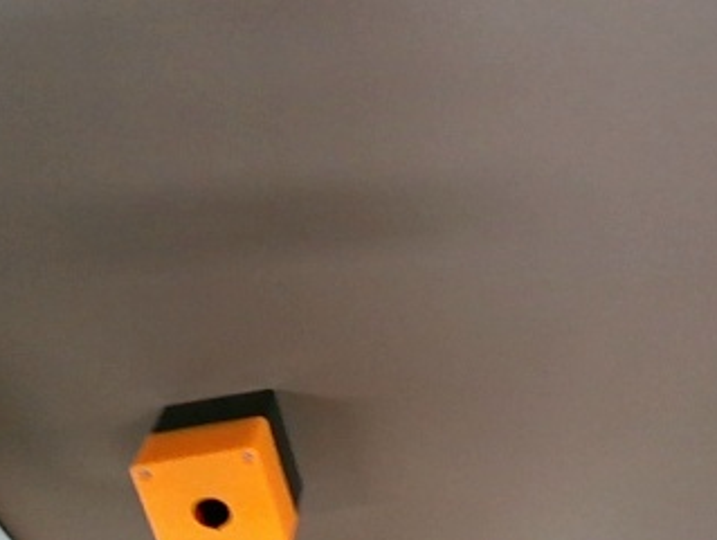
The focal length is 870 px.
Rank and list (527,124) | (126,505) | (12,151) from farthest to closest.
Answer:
(126,505) → (12,151) → (527,124)

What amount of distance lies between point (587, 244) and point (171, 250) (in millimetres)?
239

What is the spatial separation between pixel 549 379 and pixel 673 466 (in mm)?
108

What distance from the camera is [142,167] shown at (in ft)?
1.636

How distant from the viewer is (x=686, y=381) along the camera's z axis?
523 millimetres

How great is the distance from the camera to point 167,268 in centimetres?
52.1

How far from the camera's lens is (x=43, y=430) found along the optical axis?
1.874 feet

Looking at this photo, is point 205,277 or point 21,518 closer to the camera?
point 205,277

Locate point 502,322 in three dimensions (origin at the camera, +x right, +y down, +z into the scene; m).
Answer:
(0.087, 0.032, 0.517)

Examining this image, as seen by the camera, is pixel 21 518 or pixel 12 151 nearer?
pixel 12 151

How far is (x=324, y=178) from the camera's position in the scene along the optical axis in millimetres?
491

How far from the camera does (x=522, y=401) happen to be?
537mm

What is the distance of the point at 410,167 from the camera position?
484 millimetres

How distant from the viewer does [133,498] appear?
58.7cm

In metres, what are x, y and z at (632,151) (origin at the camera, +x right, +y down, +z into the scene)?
(0.153, -0.066, 0.469)

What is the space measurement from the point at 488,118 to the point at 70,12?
0.732ft

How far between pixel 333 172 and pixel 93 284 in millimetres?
157

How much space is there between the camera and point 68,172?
1.650 ft

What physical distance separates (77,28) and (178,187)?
96 millimetres

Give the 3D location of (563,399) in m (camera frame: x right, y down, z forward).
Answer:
(0.128, 0.081, 0.534)

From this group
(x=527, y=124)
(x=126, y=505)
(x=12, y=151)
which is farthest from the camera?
(x=126, y=505)

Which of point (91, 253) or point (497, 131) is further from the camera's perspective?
point (91, 253)

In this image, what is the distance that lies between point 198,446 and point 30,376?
0.125 metres
